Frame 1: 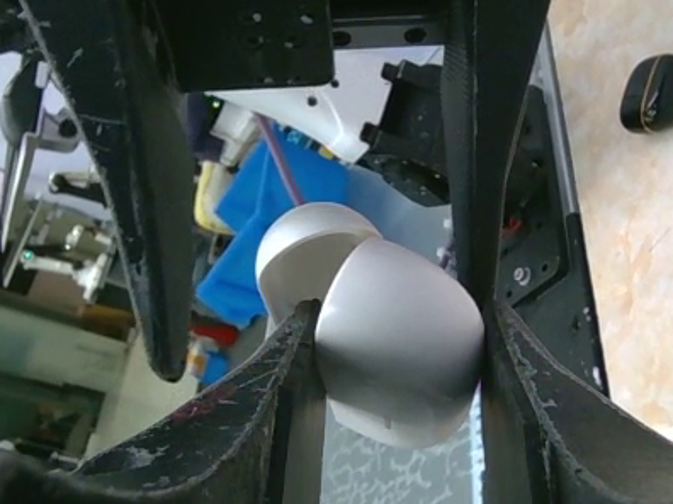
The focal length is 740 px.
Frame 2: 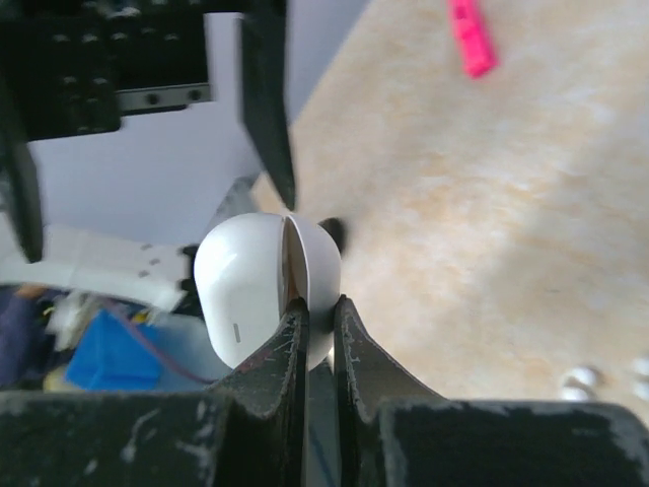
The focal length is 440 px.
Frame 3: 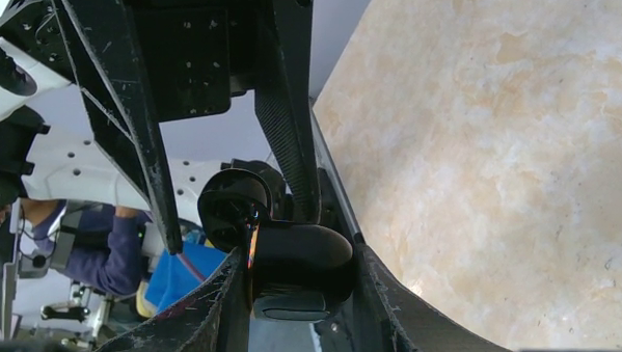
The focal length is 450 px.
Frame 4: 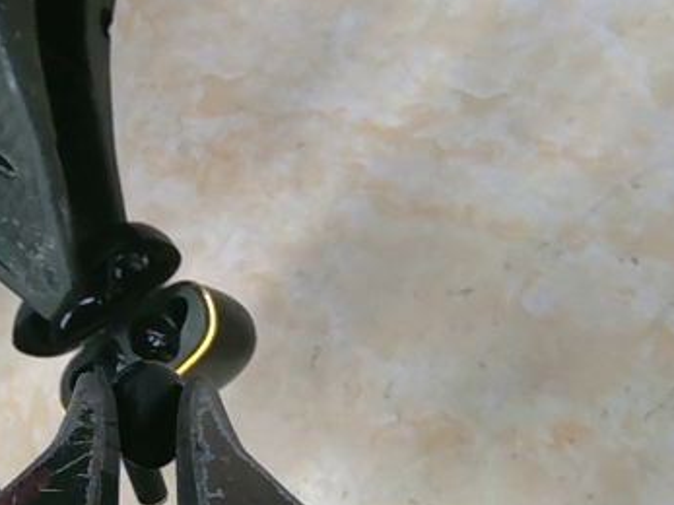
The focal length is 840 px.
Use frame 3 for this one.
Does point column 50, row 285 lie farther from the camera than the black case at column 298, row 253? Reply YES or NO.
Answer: YES
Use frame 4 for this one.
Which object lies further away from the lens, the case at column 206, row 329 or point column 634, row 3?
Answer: point column 634, row 3
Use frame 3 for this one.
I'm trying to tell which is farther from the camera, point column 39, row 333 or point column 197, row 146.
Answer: point column 39, row 333
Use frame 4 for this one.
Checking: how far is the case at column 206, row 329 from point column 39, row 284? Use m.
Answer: about 0.042 meters
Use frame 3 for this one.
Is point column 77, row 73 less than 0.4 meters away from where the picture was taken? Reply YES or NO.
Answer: YES
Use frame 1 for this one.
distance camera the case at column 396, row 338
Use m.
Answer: about 0.116 meters
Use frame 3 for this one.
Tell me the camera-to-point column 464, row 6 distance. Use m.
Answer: about 0.462 meters
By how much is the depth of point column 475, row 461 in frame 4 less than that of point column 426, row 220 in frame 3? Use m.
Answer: 0.082 meters
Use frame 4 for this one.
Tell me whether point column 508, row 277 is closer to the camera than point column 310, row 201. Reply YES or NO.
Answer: YES
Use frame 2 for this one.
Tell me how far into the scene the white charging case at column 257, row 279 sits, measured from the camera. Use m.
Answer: about 0.138 meters
